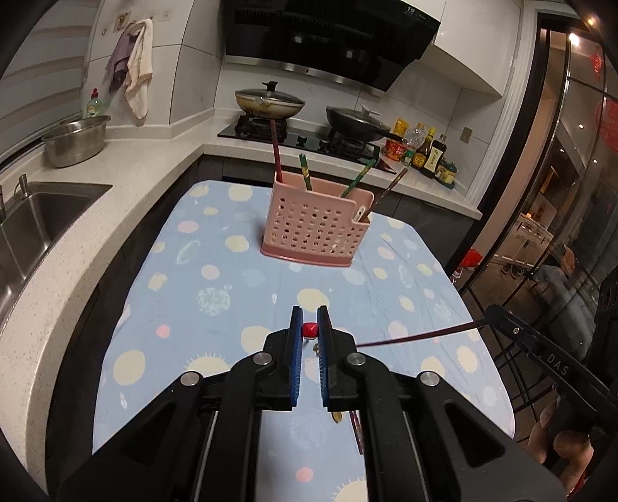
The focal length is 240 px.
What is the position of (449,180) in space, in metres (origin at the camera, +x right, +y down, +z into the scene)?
(0.802, -0.400, 1.150)

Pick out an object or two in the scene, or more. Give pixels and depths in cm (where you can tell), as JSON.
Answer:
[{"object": "blue spotted tablecloth", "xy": [185, 278], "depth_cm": 33.7}, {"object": "dark red chopstick", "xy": [415, 337]}]

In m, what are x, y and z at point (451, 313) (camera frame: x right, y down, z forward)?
(0.315, 0.140, 0.447)

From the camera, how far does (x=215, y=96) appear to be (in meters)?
1.050

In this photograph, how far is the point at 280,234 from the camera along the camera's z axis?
0.415 meters

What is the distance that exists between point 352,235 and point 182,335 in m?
0.327

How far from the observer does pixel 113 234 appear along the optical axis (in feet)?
0.944

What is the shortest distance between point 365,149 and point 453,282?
1089mm

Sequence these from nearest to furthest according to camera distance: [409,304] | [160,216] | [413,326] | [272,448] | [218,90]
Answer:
1. [272,448]
2. [413,326]
3. [409,304]
4. [160,216]
5. [218,90]

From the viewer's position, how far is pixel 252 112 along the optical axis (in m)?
0.860

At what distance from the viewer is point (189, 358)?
0.247 metres

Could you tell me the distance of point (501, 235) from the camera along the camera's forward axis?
0.885 meters

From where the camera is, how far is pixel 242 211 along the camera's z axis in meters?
0.526

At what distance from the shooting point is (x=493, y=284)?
7.023 ft

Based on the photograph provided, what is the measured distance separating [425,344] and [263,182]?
2.395ft

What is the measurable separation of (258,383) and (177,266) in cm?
34.8

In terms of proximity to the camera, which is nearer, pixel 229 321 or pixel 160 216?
pixel 229 321

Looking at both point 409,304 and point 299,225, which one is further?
point 409,304
